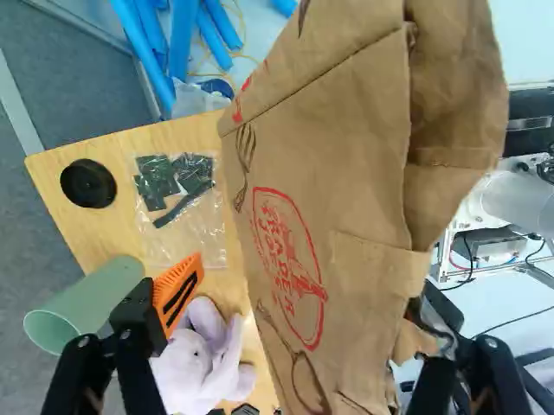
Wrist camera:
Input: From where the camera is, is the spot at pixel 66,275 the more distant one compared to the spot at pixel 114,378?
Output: no
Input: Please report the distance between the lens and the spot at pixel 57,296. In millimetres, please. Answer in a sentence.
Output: From the viewpoint of this photo, the spot at pixel 57,296 is 296 mm away.
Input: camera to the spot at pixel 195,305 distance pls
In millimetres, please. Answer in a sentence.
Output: The photo places the spot at pixel 195,305 at a depth of 435 mm.
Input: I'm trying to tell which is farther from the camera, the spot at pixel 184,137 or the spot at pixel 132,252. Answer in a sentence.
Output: Between the spot at pixel 184,137 and the spot at pixel 132,252, the more distant from the lens is the spot at pixel 132,252.
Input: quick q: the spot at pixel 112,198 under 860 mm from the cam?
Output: yes
